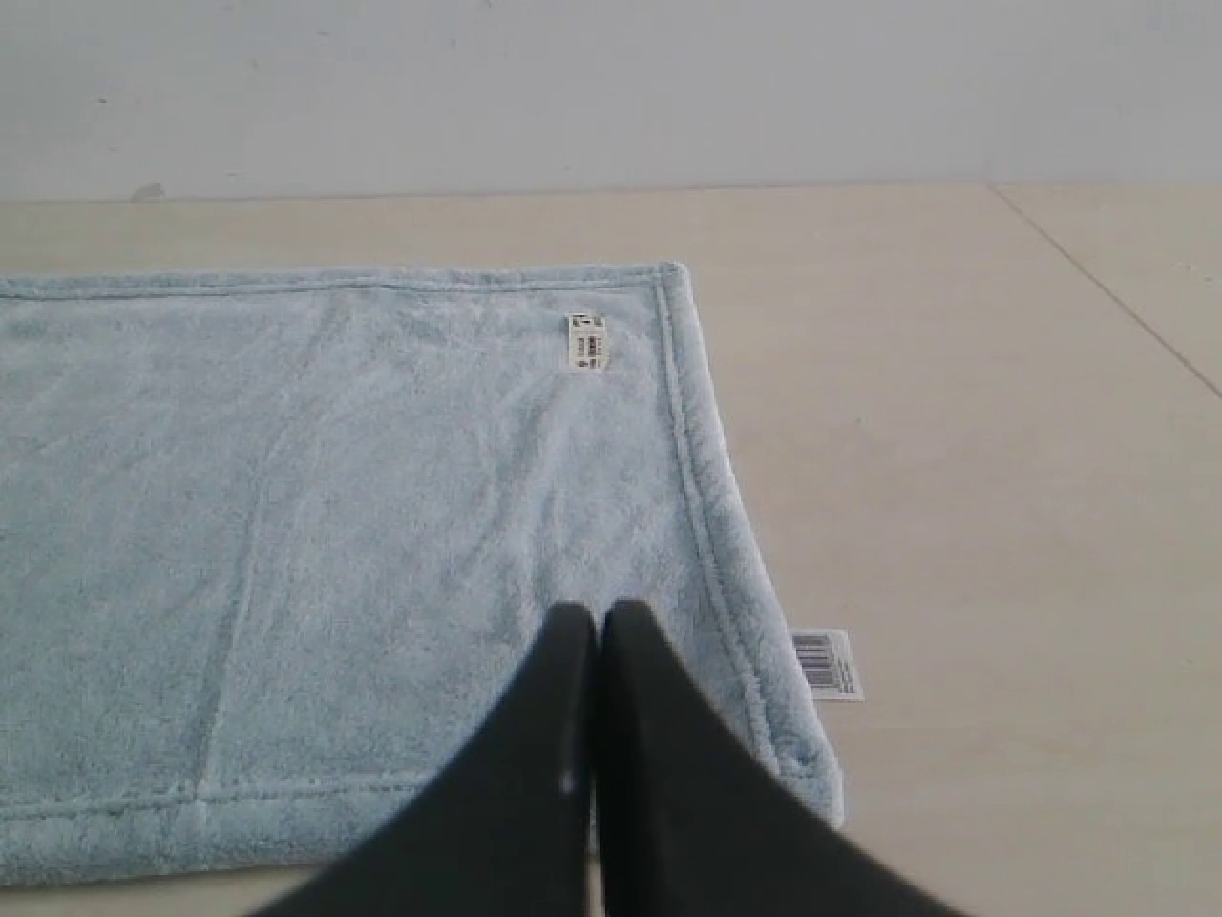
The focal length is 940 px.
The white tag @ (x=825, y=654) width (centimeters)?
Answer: 1.8 cm.
